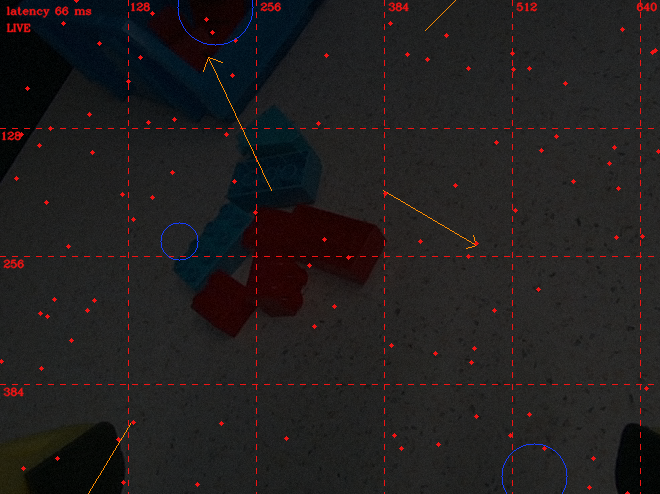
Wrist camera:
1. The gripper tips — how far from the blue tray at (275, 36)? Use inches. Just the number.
16.2
